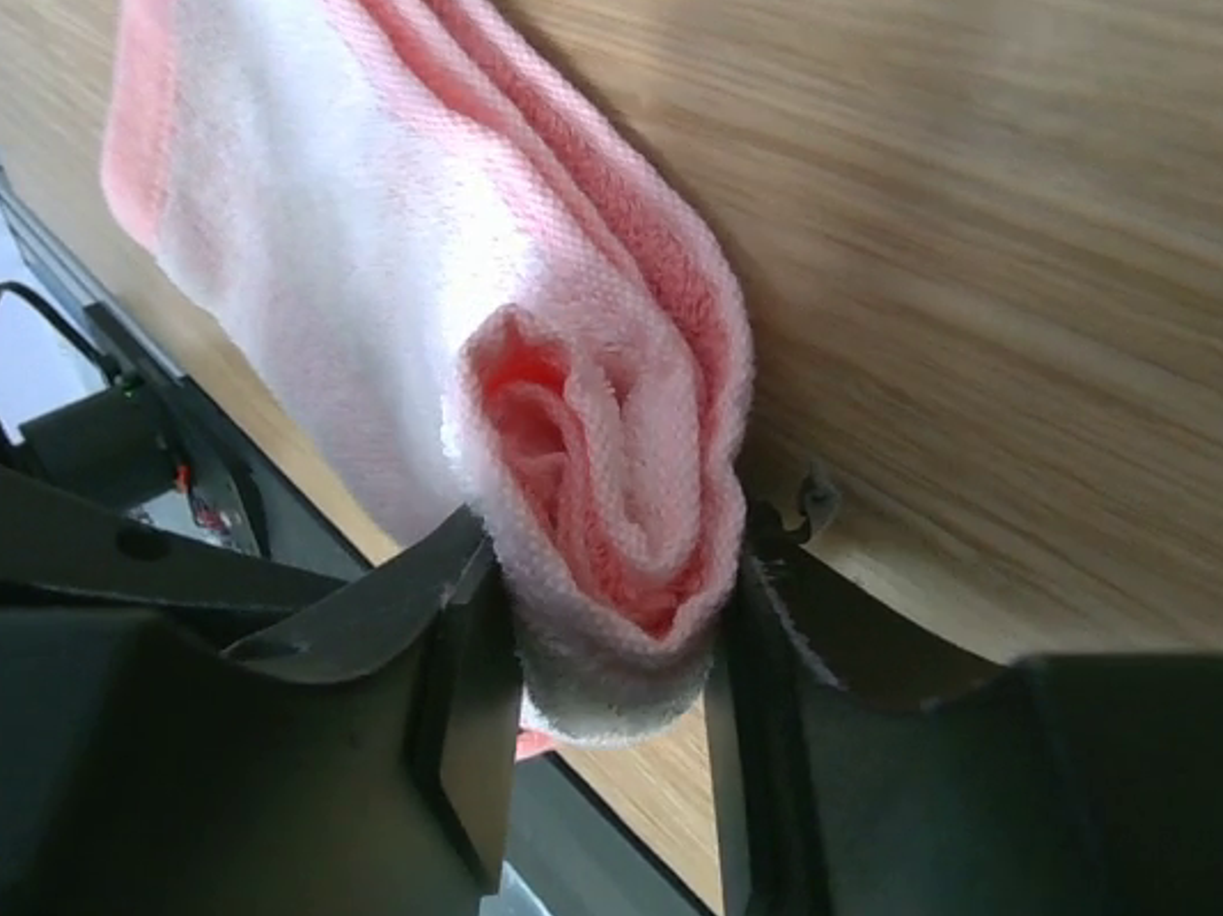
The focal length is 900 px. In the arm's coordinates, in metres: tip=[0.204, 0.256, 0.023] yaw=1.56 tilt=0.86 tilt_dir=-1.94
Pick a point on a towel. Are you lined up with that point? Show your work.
Towel: at (471, 290)
Spot straight below the gripper: (668, 457)
Gap right in the picture ≈ -0.024 m
Gap up in the picture ≈ 0.031 m
Picture right, in the arm's axes = (cos(yaw), sin(yaw)) = (cos(1.56), sin(1.56)) = (0.011, 1.000)
Picture up, in the arm's axes = (-sin(yaw), cos(yaw)) = (-1.000, 0.011)
Move = gap right × picture right + gap up × picture up = -0.024 × (0.011, 1.000) + 0.031 × (-1.000, 0.011) = (-0.031, -0.024) m
New position = tip + move = (0.204, 0.256) + (-0.031, -0.024) = (0.173, 0.232) m
Length of the move = √((-0.031)² + (-0.024)²) = 0.039 m
Lined up (within 0.02 m)? 0.039 ≥ 0.02, so no
